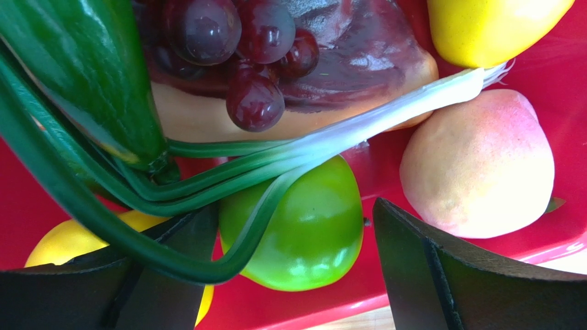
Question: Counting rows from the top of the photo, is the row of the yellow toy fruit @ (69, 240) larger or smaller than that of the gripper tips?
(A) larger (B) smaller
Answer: A

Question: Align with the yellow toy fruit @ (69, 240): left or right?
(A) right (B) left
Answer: B

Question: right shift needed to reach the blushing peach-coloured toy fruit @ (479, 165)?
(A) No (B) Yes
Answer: B

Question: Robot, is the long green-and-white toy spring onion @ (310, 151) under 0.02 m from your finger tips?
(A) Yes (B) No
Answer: B

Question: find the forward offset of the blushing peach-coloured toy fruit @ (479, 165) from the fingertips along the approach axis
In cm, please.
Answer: 0.8 cm

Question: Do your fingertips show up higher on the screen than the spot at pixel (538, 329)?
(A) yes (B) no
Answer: A

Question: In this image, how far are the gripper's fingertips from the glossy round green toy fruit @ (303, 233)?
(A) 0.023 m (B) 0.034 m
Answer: A

